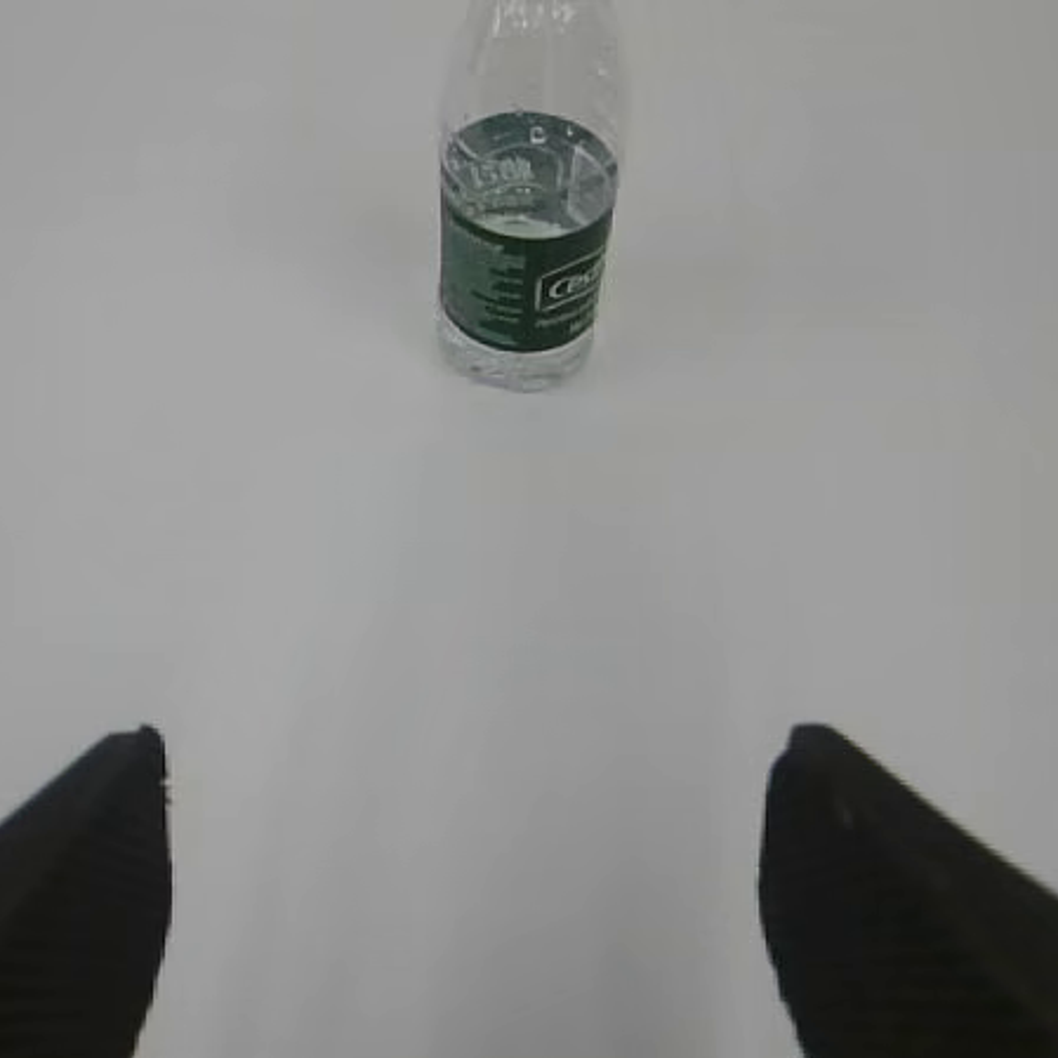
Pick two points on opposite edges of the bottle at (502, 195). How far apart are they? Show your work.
Real span ≈ 5.6 cm
Edges: (439, 195), (616, 195)
Span in the image = 616 - 439 = 177 px
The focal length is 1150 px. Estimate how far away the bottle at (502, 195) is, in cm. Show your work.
Depth = focal length × real span / span in the image = 1150 × 5.6 / 177 = 36.4 cm
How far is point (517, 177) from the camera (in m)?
0.350
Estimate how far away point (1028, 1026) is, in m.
0.073
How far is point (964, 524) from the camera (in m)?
0.401
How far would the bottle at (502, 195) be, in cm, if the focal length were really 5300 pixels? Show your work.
Depth = focal length × real span / span in the image = 5300 × 5.6 / 177 = 167.7 cm
